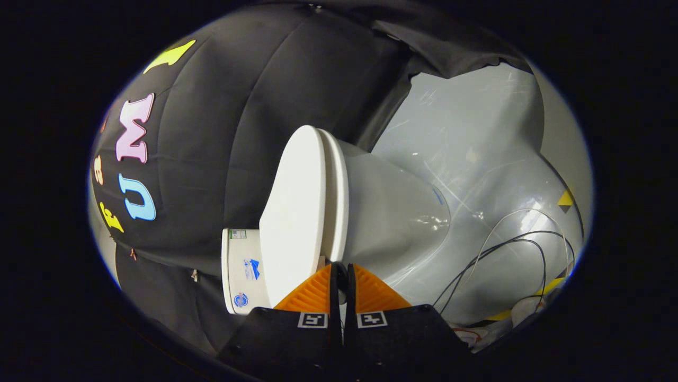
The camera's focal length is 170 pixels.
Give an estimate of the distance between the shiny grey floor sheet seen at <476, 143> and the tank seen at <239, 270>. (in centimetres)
89.1 cm
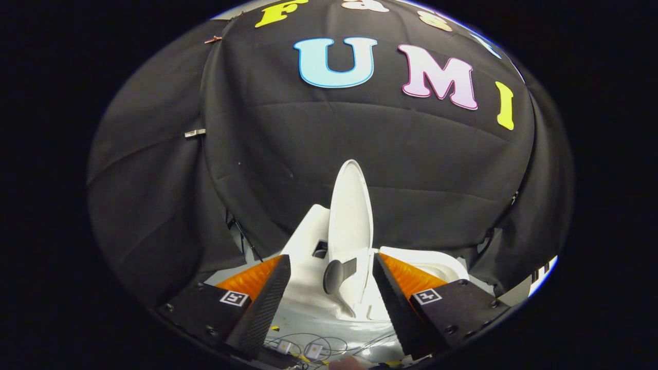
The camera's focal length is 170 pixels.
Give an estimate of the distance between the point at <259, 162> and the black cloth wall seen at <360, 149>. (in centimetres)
48.0 cm
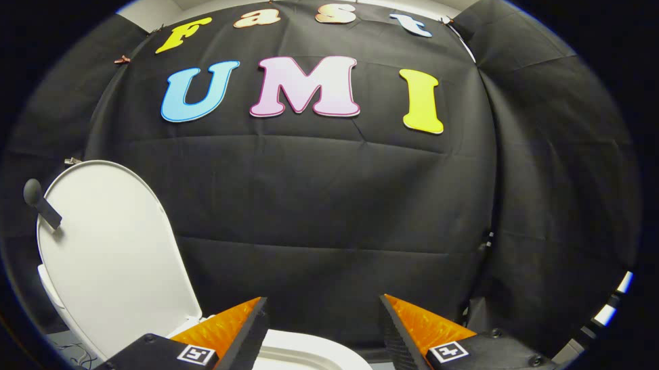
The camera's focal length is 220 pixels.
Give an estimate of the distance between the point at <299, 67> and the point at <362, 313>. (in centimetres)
106.9 cm
